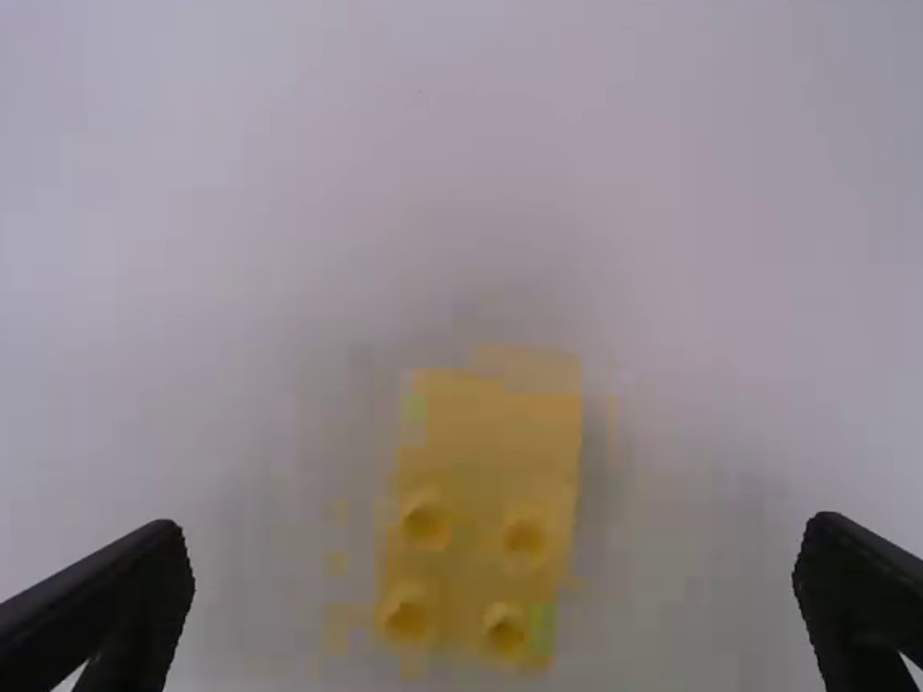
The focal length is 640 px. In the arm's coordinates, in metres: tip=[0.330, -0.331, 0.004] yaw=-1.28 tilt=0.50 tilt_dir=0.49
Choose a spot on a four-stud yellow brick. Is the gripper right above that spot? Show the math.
Four-stud yellow brick: at (486, 530)
Where the gripper would land: (503, 526)
Error right in the image ≈ -0.002 m
Error up in the image ≈ -0.001 m
Image right, in the arm's axes = (cos(yaw), sin(yaw)) = (cos(-1.28), sin(-1.28)) = (0.287, -0.958)
Image up, in the arm's axes = (-sin(yaw), cos(yaw)) = (0.958, 0.287)
Move = error right × image right + error up × image up = -0.002 × (0.287, -0.958) + (-0.001) × (0.958, 0.287) = (-0.002, 0.002) m
Goal = tip + move = (0.330, -0.331) + (-0.002, 0.002) = (0.328, -0.329) m
Length of the move = √((-0.002)² + 0.002²) = 0.003 m
Lined up (within 0.02 m)? 0.003 < 0.02, so yes
